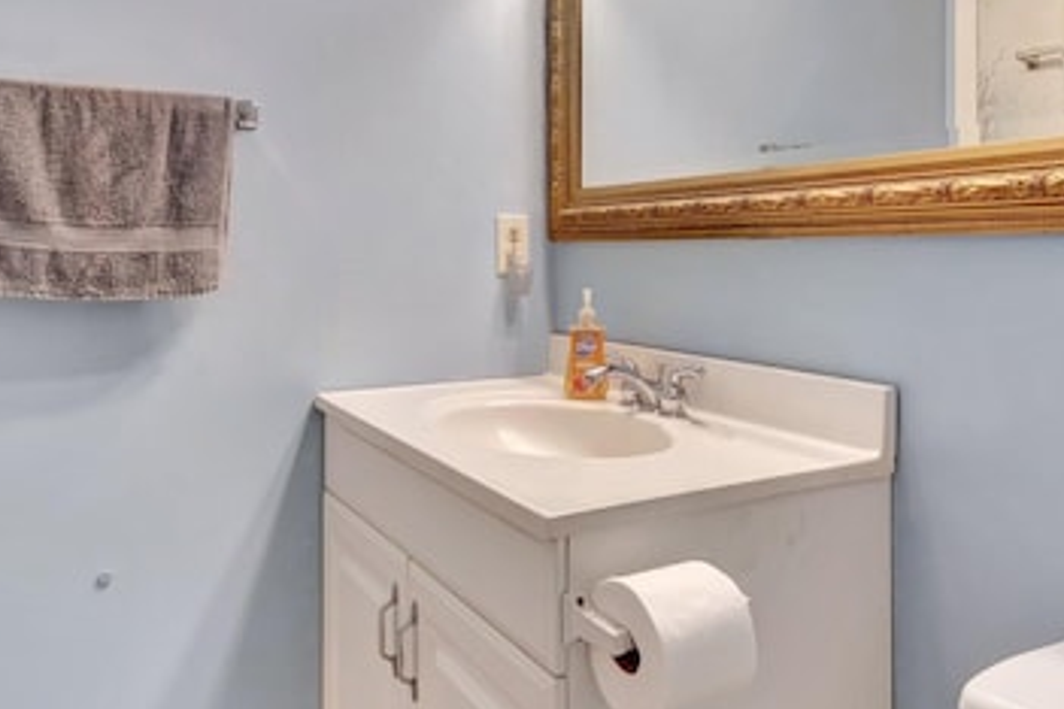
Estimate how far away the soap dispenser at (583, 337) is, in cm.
158.2
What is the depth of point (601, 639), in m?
0.854
